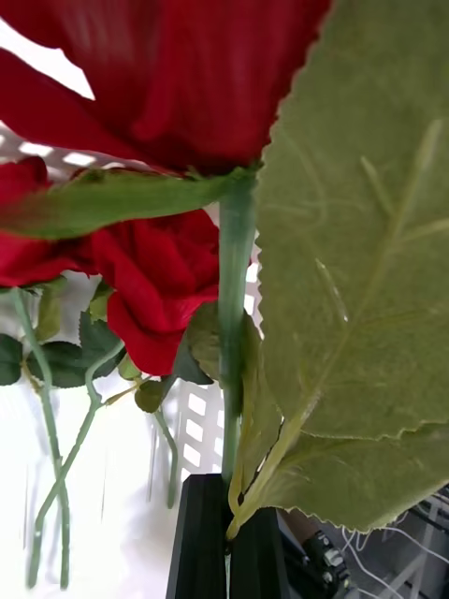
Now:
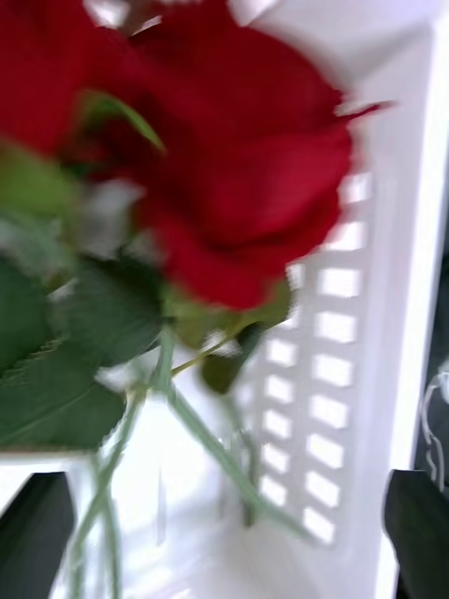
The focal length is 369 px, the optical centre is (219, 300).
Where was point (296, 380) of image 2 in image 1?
[208, 399]
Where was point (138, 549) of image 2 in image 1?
[85, 524]
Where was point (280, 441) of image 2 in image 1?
[195, 442]
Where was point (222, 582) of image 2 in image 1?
[148, 548]
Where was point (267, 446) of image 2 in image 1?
[187, 446]
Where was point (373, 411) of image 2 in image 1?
hidden
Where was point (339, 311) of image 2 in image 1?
hidden
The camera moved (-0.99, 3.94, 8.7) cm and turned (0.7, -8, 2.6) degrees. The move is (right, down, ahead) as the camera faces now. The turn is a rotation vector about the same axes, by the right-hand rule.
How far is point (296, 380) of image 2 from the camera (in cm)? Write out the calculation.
In image 1: (208, 399)
Lens distortion: small
With the camera's turn undone = (208, 399) rotated by (-0.7, 8, -2.6) degrees = (264, 404)
Shift in x = 264 - 296 = -32 px
Pixels from centre = 264 - 219 = 45 px
Depth = (focal length * move right - pixels from centre * move ahead) / shift = (369 * (-0.99) - 45 * 8.7) / (-32) = (-365.31 - 391.5) / (-32) = -756.81 / (-32) = 23.7 cm
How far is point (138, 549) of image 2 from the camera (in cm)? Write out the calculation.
In image 1: (85, 524)
Lens distortion: small
With the camera's turn undone = (85, 524) rotated by (-0.7, 8, -2.6) degrees = (150, 526)
Shift in y = 526 - 549 = -23 px
Pixels from centre = 526 - 300 = 226 px
Depth = (focal length * move down - pixels from centre * move ahead) / shift = (369 * 3.94 - 226 * 8.7) / (-23) = (1453.86 - 1966.2) / (-23) = -512.34 / (-23) = 22.3 cm
